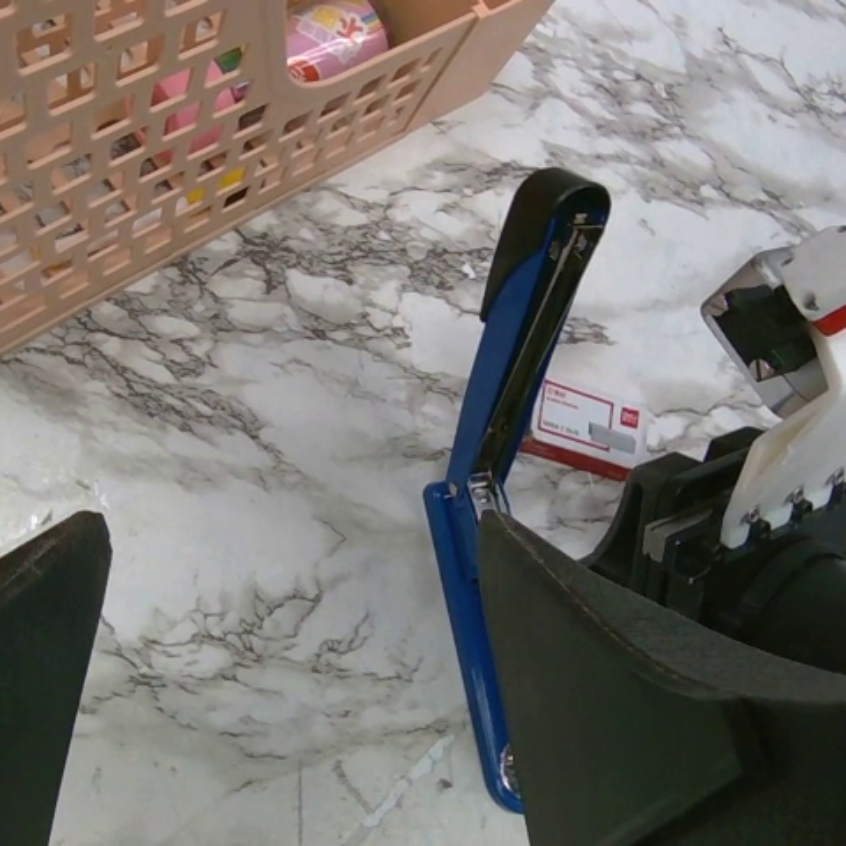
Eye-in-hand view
Is the separation between the pink roll seen at (339, 36) and the tool tip below 0.16 meters? Answer: no
Determine whether the red-and-white cardboard box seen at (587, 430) is positioned to the right of the gripper in the frame. Answer: yes
Tell me the along-axis distance from the gripper's tips to the red-and-white cardboard box. Report lengths in m. Answer: around 0.164 meters
